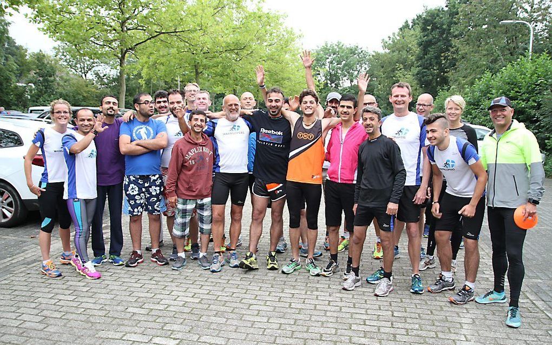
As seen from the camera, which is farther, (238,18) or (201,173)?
(238,18)

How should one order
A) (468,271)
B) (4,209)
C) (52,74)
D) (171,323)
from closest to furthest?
(171,323), (468,271), (4,209), (52,74)

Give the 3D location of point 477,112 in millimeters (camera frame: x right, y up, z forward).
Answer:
(8428, 2523, 18391)

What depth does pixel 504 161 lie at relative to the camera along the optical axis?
4277 mm

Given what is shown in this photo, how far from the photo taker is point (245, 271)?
5.43 m

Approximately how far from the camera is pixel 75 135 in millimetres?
5105

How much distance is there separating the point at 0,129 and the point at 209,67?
1291 cm

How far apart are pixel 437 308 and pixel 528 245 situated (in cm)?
330

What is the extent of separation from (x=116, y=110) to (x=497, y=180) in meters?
4.43

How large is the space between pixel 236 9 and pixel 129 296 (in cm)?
2236

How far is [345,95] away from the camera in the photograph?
5.16 meters

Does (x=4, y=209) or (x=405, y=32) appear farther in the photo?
(x=405, y=32)

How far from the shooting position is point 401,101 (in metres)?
5.21

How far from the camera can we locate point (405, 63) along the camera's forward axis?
2255 inches

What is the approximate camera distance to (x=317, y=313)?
13.8 ft

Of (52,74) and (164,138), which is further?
(52,74)

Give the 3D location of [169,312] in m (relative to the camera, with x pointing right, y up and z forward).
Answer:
(-1.01, -1.33, 4.16)

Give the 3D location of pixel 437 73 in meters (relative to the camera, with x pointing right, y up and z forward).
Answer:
(15.49, 9.50, 42.31)

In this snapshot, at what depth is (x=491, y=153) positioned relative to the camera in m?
4.41

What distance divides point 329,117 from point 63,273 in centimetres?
378

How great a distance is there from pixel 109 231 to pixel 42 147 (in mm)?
2432

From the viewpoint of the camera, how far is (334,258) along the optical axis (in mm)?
5414

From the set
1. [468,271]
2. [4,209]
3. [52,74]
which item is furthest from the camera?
[52,74]
